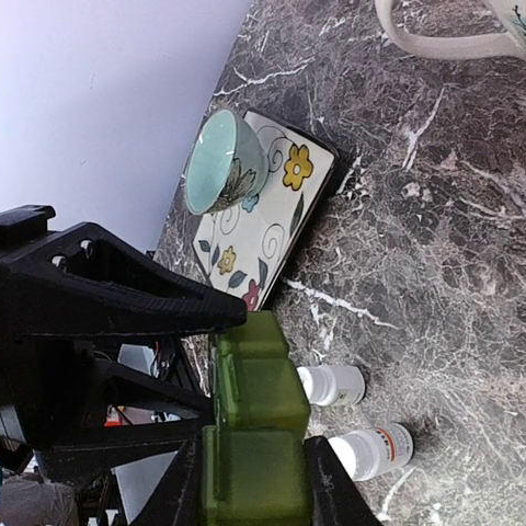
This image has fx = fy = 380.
How do I reposition the tool tip sideways and up or down so it's aimed at the mug @ (x=239, y=180)? Use mm. No need to be exact. Write numbers in words. sixteen millimetres to the left and seven millimetres up
How long is a straight line from the fingertips to the bottle @ (x=329, y=384)? Use mm. No need to be exact. Write numbers in words. one hundred fifty-six millimetres
distance camera the mug @ (x=239, y=180)
Use mm. No need to be exact. Write numbers in words. three hundred fifty-six millimetres
